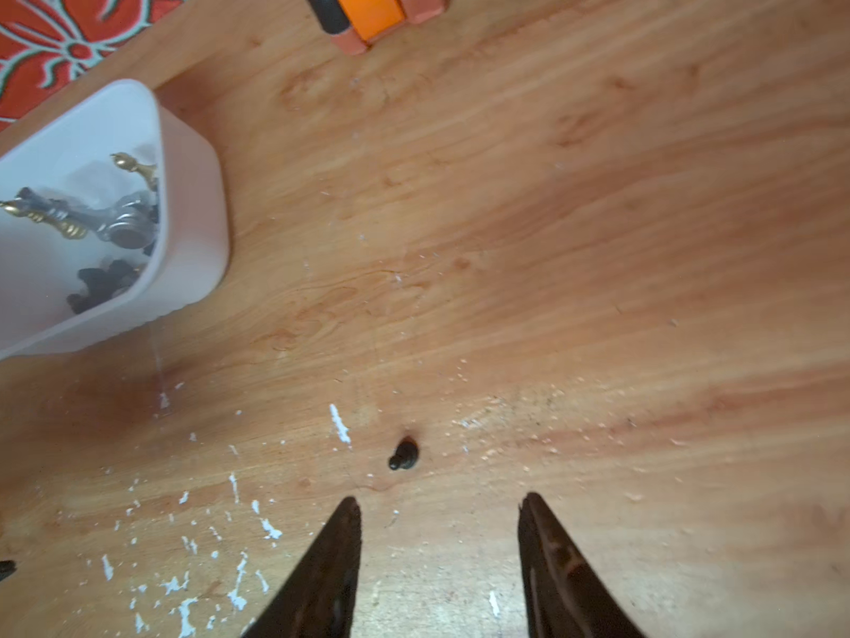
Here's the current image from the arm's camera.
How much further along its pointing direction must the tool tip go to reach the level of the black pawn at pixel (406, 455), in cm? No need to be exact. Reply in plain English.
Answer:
The black pawn at pixel (406, 455) lies ahead of the gripper tips, along the gripper axis, by 10 centimeters.
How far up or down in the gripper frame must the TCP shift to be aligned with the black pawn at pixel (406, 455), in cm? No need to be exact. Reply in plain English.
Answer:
The gripper's vertical error to the black pawn at pixel (406, 455), expressed in its own frame, is 9 centimeters down.
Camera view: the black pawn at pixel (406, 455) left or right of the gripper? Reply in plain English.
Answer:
From the hand's current position, the black pawn at pixel (406, 455) is to the left.
